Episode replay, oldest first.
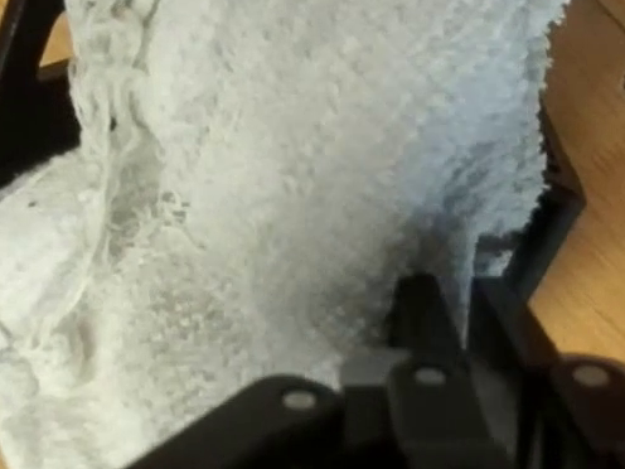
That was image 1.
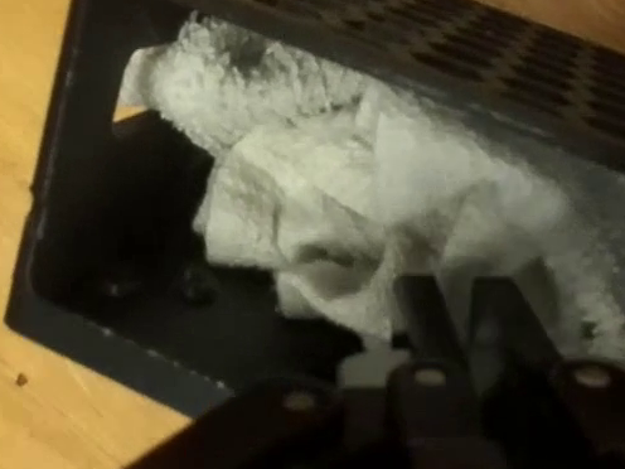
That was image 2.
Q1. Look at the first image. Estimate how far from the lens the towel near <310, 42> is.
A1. 6.3 inches.

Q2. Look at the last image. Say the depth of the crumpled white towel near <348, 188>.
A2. Somewhere near 7.6 inches.

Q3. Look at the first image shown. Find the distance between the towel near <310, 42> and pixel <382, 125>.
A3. Approximately 0.8 inches.

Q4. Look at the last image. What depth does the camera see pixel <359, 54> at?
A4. 6.4 inches from the camera.

